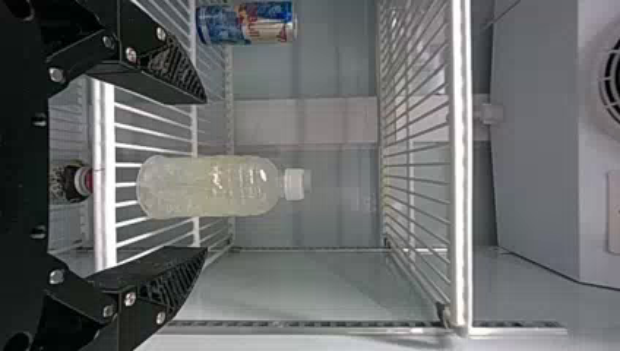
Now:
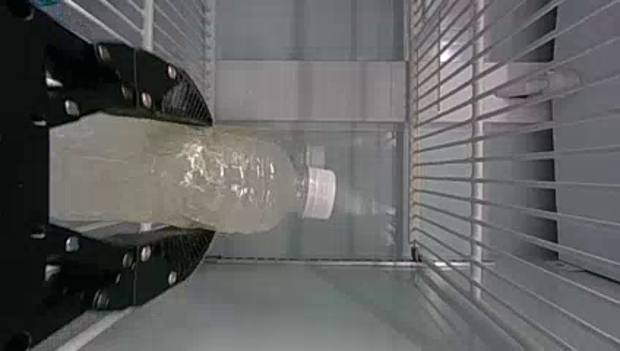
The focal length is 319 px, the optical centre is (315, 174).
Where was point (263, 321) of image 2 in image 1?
[272, 284]
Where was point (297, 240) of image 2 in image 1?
[299, 234]
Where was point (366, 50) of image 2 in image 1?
[347, 88]
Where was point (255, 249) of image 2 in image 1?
[267, 242]
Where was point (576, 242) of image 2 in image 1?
[506, 231]
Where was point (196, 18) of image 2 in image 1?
[219, 70]
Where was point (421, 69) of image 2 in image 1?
[388, 103]
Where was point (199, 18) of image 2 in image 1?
[220, 72]
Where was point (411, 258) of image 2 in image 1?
[383, 245]
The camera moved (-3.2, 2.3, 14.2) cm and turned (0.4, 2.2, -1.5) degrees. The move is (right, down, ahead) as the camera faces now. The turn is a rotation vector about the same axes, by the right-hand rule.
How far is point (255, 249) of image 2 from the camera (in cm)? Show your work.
Match in image 1: (267, 242)
Lens distortion: small
Corrected for the turn = (267, 242) rotated by (-0.4, -2.2, 1.5) degrees = (253, 243)
Parallax in y = 243 − 249 = -6 px, too small to triangulate
Estimated depth ≈ 45.5 cm
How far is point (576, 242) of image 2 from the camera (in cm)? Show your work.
Match in image 1: (506, 231)
Lens distortion: small
Corrected for the turn = (506, 231) rotated by (-0.4, -2.2, 1.5) degrees = (488, 237)
Parallax in x = 488 − 576 = -88 px
Pixels from centre = 488 − 315 = 173 px
Depth = (focal length × move right − pixels from centre × move ahead) / parallax = (319 × (-3.2) − 173 × 14.2) / (-88) = (-1020.8 − 2456.6) / (-88) = -3477.4 / (-88) = 39.5 cm
